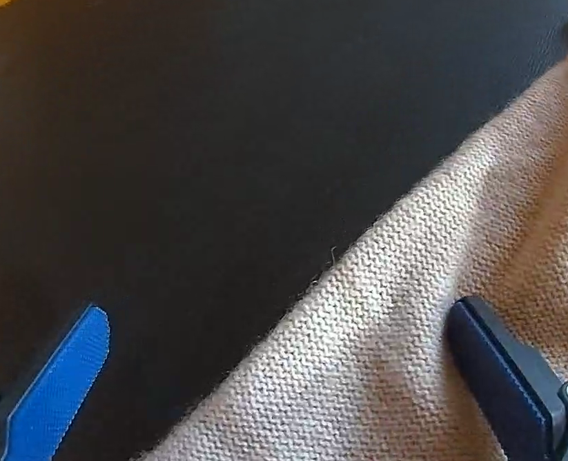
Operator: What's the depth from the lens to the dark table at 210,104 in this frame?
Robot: 214 millimeters from the camera.
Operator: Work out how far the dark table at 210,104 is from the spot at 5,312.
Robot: Best guess: 151 millimeters.
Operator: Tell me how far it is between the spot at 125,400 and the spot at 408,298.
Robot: The distance is about 105 millimeters.
